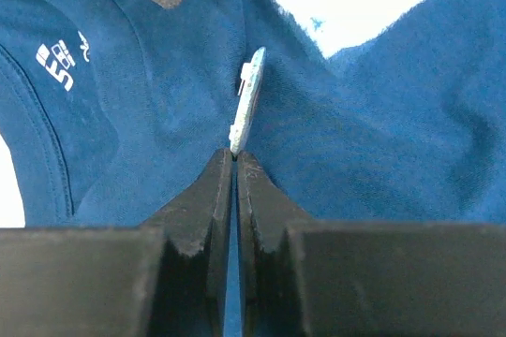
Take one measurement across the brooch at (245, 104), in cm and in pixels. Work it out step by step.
Real size ≈ 4.2 cm
Endpoints: (235, 156), (256, 50)
Size in pixels = √((256 - 235)² + (156 - 50)²) = 108 px
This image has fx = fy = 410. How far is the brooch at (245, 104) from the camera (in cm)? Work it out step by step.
Depth = focal length · real size / size in pixels = 410 · 4.2 / 108 = 15.9 cm
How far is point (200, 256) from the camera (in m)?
0.066
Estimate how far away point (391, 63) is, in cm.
16.6
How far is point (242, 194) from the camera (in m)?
0.106
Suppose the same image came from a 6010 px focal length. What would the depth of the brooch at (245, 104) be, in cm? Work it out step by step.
Depth = focal length · real size / size in pixels = 6010 · 4.2 / 108 = 233.7 cm
